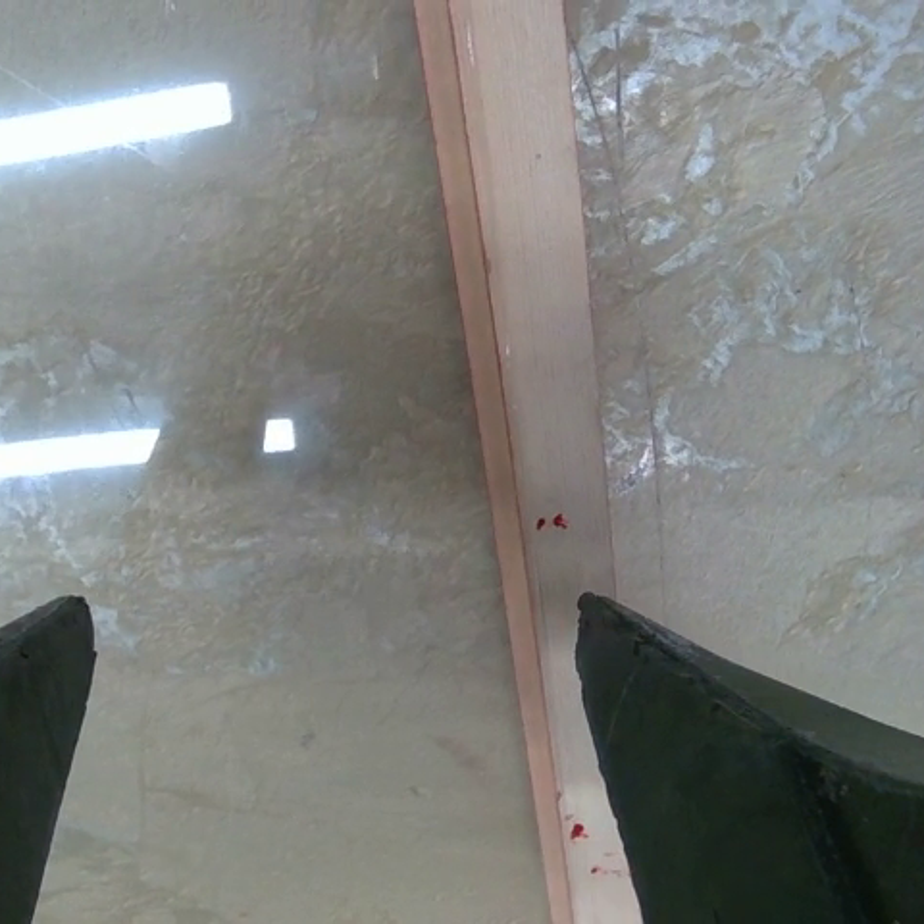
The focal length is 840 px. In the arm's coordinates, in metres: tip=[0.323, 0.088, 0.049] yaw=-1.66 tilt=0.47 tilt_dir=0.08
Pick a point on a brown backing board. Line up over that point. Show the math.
Brown backing board: pixel (489, 43)
Going straight down, the gripper lands at: (347, 542)
Offset right in the picture ≈ 0.025 m
Offset up in the picture ≈ 0.096 m
Picture right, in the arm's axes = (cos(yaw), sin(yaw)) = (cos(-1.66), sin(-1.66)) = (-0.089, -0.996)
Picture up, in the arm's axes = (-sin(yaw), cos(yaw)) = (0.996, -0.089)
Move = offset right × picture right + offset up × picture up = 0.025 × (-0.089, -0.996) + 0.096 × (0.996, -0.089) = (0.093, -0.033) m
Goal = tip + move = (0.323, 0.088) + (0.093, -0.033) = (0.416, 0.055) m
Length of the move = √(0.093² + (-0.033)²) = 0.099 m
Lined up already (within 0.02 m)? 0.099 ≥ 0.02, so no
